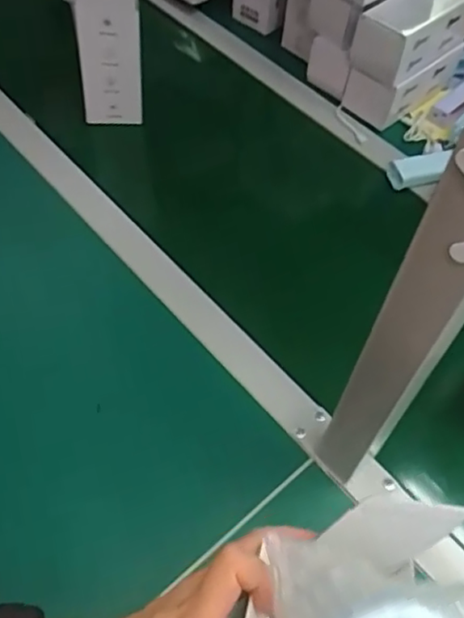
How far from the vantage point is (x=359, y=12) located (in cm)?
73.7

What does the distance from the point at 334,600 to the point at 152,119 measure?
43.57 inches

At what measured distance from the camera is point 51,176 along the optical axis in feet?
2.519

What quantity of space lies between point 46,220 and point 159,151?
620 mm

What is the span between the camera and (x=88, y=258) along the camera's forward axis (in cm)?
69.0

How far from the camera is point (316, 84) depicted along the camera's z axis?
0.865 meters

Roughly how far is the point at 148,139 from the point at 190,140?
88 mm

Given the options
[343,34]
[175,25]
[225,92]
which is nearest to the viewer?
[343,34]

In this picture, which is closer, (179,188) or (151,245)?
(151,245)

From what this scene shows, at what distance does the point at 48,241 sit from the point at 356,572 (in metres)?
0.547

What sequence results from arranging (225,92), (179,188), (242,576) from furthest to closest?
(179,188) > (225,92) > (242,576)

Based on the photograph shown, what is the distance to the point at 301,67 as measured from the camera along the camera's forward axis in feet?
2.991

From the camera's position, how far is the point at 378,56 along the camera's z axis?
75.4 centimetres

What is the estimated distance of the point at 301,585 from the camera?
254 mm

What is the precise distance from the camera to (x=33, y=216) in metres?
0.691

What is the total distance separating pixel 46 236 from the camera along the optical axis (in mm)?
688

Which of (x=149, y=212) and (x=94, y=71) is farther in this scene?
(x=149, y=212)

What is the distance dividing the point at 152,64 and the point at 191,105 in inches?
4.90

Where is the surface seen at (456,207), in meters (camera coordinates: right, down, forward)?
(0.102, -0.046, 0.267)

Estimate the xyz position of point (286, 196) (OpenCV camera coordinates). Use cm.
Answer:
(11.2, -23.2, 122.3)

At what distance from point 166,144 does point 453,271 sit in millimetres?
1044

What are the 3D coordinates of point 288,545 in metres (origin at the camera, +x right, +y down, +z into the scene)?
(0.025, 0.102, 0.262)
